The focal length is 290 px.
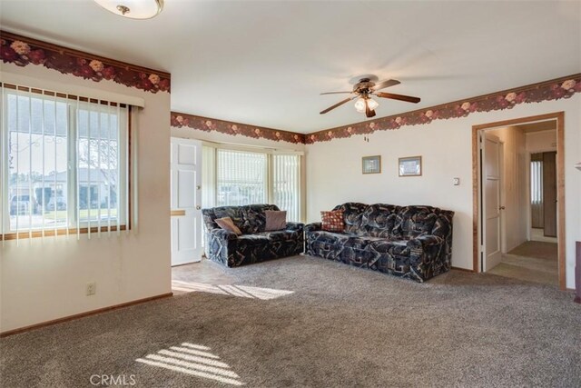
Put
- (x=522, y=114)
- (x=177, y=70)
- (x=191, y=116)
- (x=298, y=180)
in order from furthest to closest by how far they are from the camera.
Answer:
(x=298, y=180), (x=191, y=116), (x=522, y=114), (x=177, y=70)

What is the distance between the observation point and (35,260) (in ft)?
8.19

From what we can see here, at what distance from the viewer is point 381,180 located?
529cm

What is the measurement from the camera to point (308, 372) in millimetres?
1901

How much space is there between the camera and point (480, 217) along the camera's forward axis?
13.8 ft

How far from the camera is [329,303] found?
3068 mm

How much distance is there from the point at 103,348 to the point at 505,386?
2747mm

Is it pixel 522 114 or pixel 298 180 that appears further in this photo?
pixel 298 180

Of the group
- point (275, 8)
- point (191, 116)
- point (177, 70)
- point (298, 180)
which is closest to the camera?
point (275, 8)

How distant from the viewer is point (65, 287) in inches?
103

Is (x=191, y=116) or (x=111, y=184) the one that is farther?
(x=191, y=116)

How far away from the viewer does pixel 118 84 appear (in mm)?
2932

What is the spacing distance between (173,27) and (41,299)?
8.42ft

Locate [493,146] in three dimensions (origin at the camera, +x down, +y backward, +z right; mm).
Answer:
(-748, -4590, 3214)

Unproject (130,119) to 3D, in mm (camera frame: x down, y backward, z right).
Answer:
(-763, -2971, -1643)

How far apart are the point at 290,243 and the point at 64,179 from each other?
3464 millimetres

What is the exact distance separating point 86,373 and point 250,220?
3.59 metres

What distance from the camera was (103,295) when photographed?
111 inches

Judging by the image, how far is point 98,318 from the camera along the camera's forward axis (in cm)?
268

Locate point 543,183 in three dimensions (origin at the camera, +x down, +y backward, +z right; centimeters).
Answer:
(-28, -738, 644)

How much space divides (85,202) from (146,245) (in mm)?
715

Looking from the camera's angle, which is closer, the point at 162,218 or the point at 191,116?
the point at 162,218

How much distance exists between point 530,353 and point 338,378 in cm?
145
